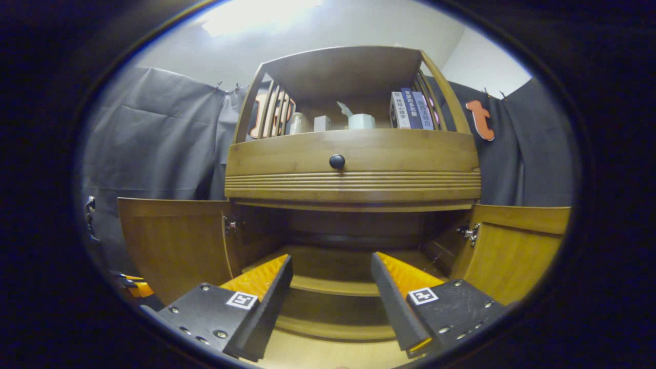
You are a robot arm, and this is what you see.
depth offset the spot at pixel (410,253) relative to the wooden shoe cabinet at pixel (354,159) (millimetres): 228
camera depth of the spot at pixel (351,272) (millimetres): 405
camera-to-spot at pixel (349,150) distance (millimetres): 287
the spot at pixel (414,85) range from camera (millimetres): 509
